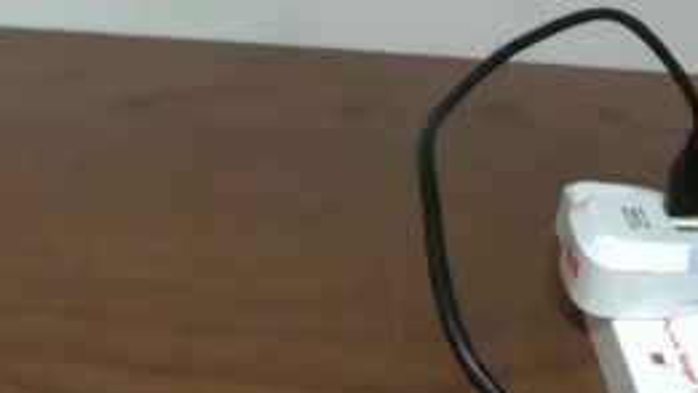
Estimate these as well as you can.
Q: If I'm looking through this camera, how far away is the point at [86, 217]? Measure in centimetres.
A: 42.3 centimetres.
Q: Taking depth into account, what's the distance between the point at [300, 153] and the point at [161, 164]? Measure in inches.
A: 2.9 inches.
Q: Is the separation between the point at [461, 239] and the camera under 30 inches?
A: Yes.
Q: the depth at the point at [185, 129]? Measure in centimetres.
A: 49.9 centimetres.
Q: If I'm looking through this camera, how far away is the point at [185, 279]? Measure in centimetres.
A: 38.5 centimetres.
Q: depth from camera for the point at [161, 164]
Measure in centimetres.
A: 46.7 centimetres.
